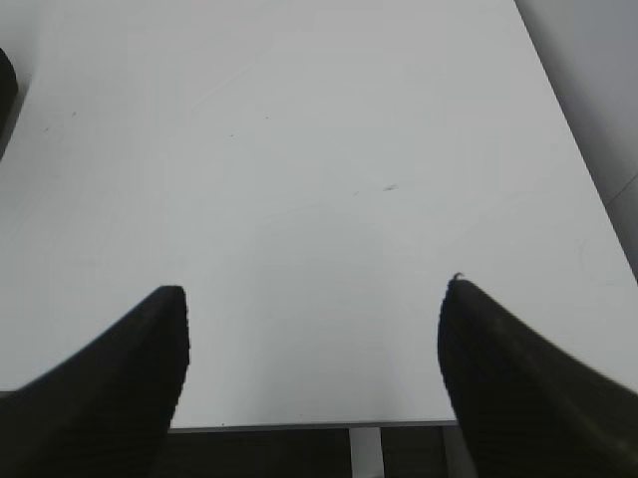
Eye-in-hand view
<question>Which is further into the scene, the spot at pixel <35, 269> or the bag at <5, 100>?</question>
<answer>The bag at <5, 100>.</answer>
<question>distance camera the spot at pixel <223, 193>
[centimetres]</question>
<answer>About 39.7 cm.</answer>
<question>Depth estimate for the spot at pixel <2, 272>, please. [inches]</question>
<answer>About 13.7 in.</answer>
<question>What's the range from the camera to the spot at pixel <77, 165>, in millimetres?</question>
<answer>About 399 mm.</answer>
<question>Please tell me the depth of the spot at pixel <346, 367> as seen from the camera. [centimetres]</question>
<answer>About 33.1 cm.</answer>
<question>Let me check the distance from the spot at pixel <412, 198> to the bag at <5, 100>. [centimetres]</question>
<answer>About 34.5 cm.</answer>
